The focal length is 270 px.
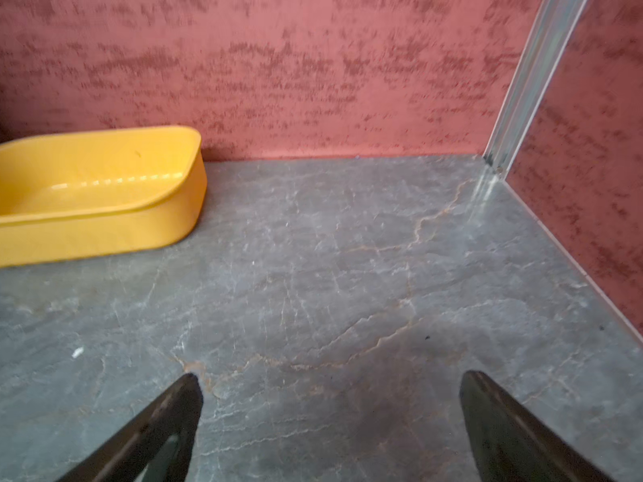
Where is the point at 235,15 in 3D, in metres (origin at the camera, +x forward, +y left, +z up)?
(0.338, 0.108, 0.264)

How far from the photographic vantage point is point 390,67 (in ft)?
1.238

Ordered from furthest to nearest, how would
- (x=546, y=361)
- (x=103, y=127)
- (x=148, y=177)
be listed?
(x=103, y=127) > (x=148, y=177) > (x=546, y=361)

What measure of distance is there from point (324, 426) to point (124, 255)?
10.33 inches

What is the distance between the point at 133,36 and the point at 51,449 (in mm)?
413

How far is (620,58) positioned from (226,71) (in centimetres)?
46.3

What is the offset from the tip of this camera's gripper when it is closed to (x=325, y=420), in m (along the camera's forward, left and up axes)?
(0.088, 0.001, -0.064)

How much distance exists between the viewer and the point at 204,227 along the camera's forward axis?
32.3cm

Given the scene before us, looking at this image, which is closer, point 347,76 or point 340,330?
point 340,330

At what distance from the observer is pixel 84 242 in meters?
0.273

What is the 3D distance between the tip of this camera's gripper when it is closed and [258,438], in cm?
11.8

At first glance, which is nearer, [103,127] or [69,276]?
[69,276]

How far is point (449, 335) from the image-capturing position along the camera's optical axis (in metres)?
0.220

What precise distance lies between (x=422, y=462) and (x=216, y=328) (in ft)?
0.575

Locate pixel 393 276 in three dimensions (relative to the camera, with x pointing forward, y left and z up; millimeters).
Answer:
(264, -71, -32)

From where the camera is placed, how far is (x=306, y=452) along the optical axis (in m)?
0.173

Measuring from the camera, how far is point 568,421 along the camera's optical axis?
177 mm

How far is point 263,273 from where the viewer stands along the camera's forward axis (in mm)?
273

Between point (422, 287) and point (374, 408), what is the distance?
11.1 cm

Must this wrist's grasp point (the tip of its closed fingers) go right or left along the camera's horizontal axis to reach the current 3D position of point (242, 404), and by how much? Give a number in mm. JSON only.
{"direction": "left", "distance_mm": 59}

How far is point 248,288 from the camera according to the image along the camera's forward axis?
0.260 metres

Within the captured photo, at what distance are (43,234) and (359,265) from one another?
11.72 inches

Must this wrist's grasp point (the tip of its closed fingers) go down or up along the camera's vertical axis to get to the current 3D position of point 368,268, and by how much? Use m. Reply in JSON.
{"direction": "up", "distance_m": 0.023}

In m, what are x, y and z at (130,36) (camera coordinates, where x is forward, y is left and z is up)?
(0.351, 0.245, 0.245)

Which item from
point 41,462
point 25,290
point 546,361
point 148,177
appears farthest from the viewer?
point 148,177

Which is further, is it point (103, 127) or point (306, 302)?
point (103, 127)

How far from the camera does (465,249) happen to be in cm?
28.5
